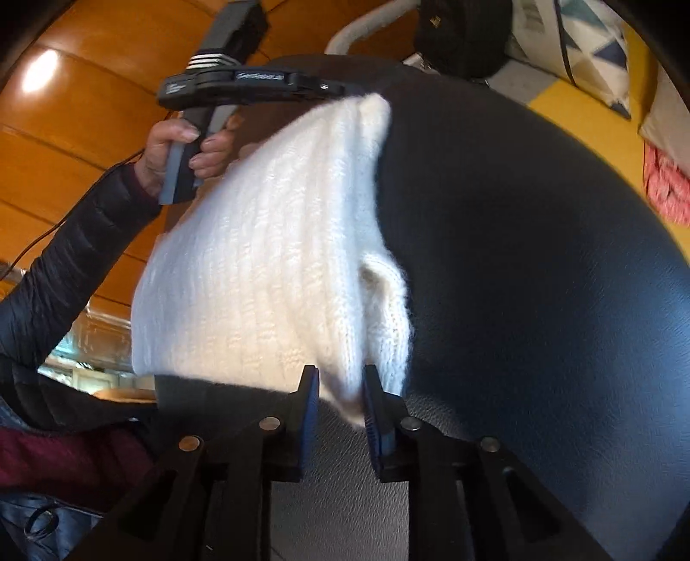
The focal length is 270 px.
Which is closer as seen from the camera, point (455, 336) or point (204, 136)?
point (455, 336)

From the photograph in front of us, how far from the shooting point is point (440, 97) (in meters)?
0.16

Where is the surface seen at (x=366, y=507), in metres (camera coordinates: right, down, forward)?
(0.014, 0.118, 0.116)

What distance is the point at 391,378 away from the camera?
0.12 metres

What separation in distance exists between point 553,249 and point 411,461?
11.5 centimetres

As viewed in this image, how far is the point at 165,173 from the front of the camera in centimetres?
20.2

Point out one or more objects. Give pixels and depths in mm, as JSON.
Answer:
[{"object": "black leather seat", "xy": [539, 268], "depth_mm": 102}]

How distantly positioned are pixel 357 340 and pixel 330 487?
0.319ft

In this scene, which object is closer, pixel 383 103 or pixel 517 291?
pixel 517 291

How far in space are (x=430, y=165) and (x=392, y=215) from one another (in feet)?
0.14

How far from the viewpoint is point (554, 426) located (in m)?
0.08

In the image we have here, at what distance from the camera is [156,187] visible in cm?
21.2

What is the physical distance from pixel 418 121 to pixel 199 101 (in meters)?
0.18

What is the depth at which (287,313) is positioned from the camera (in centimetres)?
14.7

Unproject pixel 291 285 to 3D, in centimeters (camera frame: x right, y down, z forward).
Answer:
(-2.8, -0.7, 14.4)

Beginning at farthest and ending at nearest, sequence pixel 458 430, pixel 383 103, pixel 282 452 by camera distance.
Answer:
1. pixel 383 103
2. pixel 458 430
3. pixel 282 452

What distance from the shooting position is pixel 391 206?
16.1cm

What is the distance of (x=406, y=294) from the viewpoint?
139mm
